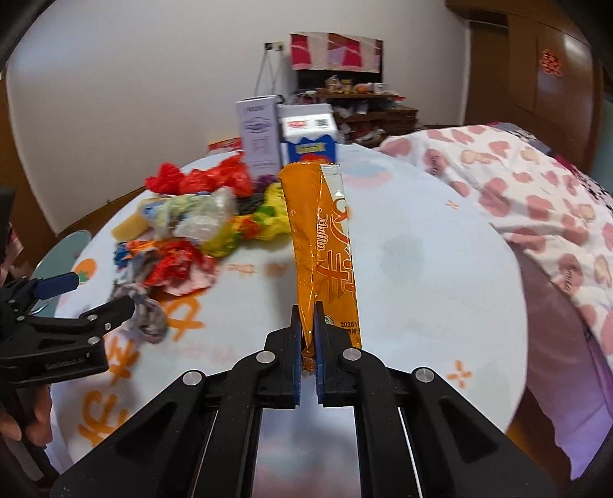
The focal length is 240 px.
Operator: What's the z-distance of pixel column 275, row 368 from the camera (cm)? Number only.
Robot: 7.0
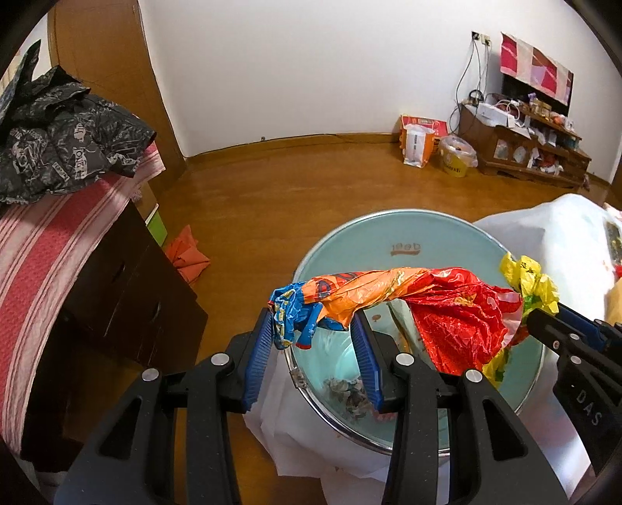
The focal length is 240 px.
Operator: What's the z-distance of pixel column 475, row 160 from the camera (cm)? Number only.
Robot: 117.7
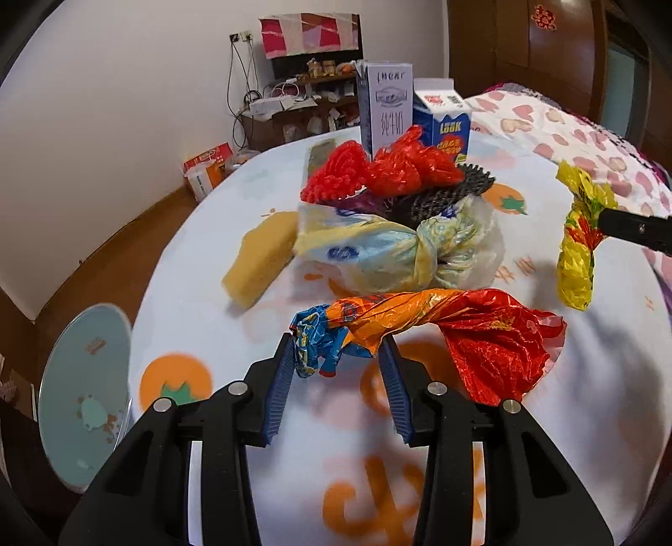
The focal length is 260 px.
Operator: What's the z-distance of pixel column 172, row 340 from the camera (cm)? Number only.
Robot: 15.9
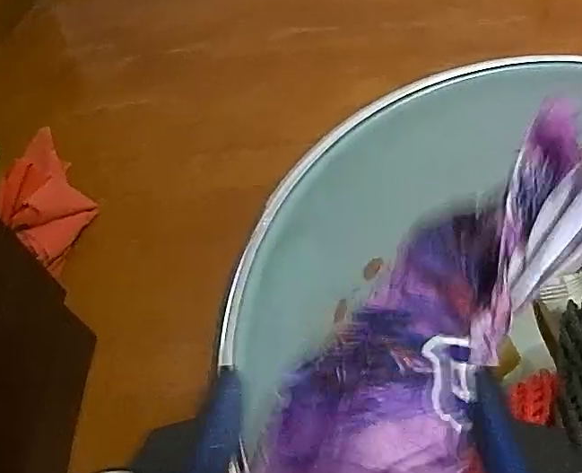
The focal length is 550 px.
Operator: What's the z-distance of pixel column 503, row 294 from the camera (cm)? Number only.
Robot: 11.5
